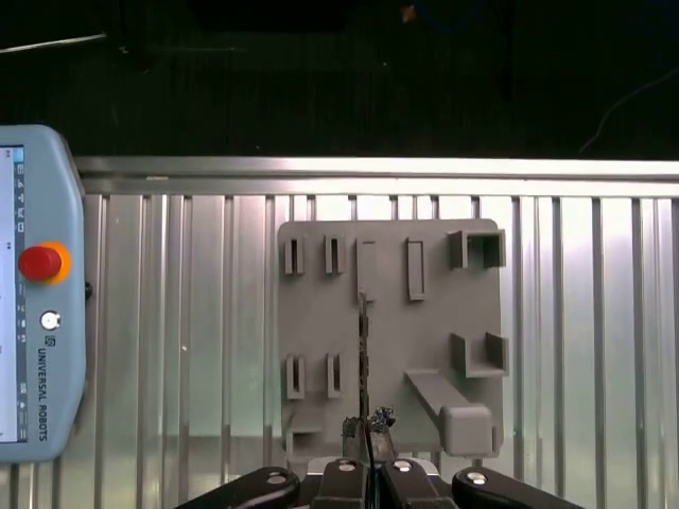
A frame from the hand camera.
Prompt: Find the distance between the light-blue control pendant at 32,351 and the camera.
Response: 36.0 centimeters.

Prompt: What's the z-distance of the red stop button at 41,262 from the camera?
Response: 34.1 centimeters.

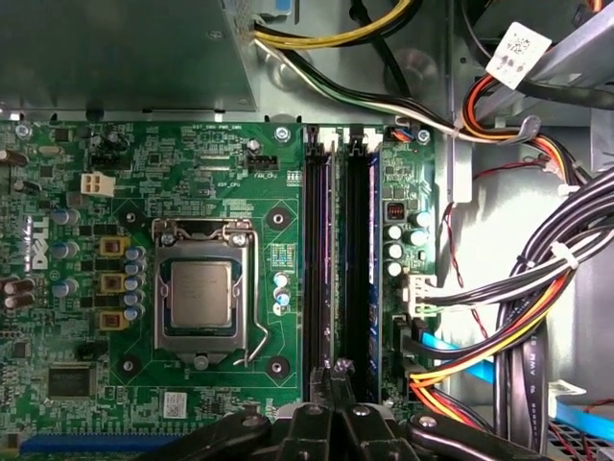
Prompt: Find the distance between the processor socket at 200,293 and the camera.
Response: 18.7 centimeters.

Prompt: What's the z-distance of the spot at 417,41 from the camera?
Response: 20.8 centimeters.

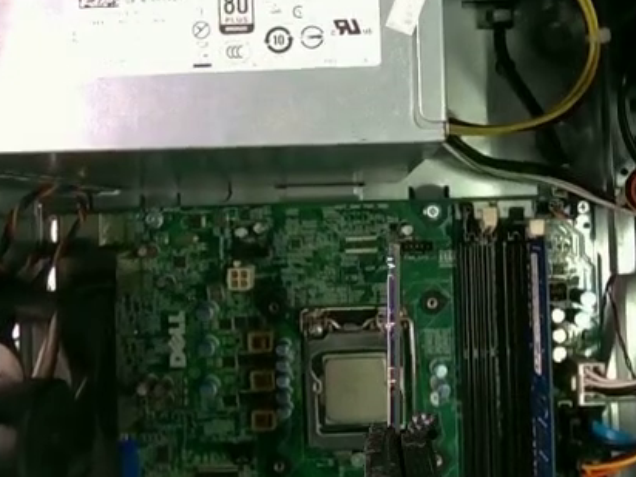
Prompt: Find the distance between the spot at 298,176 and the camera.
Response: 25.7 centimeters.

Prompt: What's the z-distance of the processor socket at 351,395 from the camera?
Response: 28.8 centimeters.

